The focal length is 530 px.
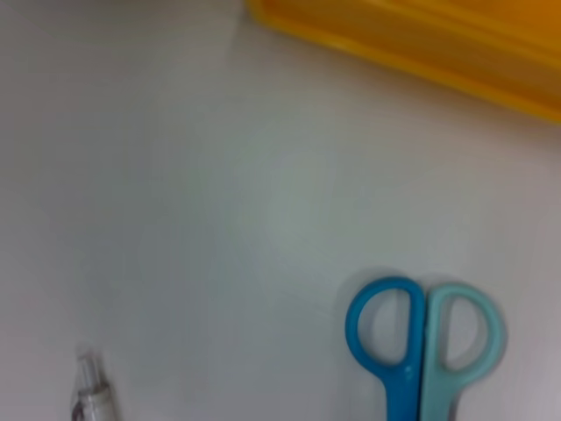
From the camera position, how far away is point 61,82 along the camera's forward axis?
0.652ft

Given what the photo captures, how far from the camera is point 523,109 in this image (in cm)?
17.5

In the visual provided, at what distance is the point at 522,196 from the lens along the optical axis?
188mm

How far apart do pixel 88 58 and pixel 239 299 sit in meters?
0.10

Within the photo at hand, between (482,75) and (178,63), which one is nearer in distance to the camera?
(482,75)

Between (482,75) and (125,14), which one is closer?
(482,75)

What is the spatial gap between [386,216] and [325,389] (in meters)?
0.07

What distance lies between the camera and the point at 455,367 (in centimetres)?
18.8

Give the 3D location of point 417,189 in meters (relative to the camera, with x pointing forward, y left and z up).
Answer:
(0.191, -0.047, 0.008)

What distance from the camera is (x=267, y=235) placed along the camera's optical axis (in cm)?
19.3

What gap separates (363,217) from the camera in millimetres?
191

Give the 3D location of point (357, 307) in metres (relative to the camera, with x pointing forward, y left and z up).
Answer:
(0.187, -0.025, -0.034)

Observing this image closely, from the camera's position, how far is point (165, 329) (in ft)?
0.64

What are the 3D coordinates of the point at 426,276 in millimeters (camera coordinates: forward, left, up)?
(189, -50, -23)

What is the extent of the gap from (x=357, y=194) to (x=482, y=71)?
0.06m

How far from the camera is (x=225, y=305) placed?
19.3cm

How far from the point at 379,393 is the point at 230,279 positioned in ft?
0.22

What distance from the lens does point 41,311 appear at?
196 millimetres

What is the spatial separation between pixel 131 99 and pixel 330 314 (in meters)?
0.11

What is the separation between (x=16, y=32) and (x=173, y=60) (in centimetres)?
6.1
